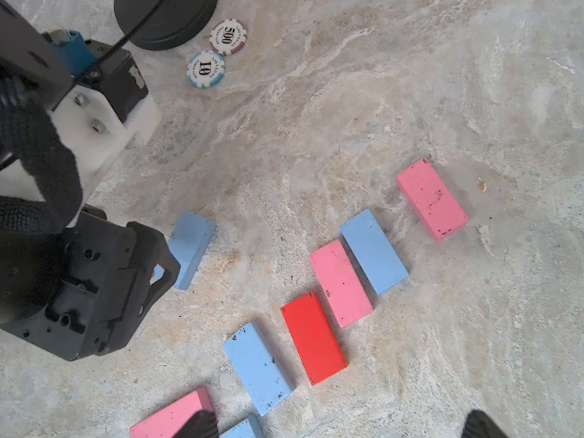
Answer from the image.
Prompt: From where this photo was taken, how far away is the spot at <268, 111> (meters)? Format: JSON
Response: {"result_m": 0.356}

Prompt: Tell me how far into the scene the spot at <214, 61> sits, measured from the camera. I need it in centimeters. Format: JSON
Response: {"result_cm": 38.4}

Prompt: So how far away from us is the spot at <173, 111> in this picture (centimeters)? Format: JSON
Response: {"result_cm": 38.4}

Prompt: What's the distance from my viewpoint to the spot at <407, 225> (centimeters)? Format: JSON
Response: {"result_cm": 29.4}

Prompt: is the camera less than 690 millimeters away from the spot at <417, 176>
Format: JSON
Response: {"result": true}

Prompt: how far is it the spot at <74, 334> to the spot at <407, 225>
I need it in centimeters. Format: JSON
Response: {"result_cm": 23.2}

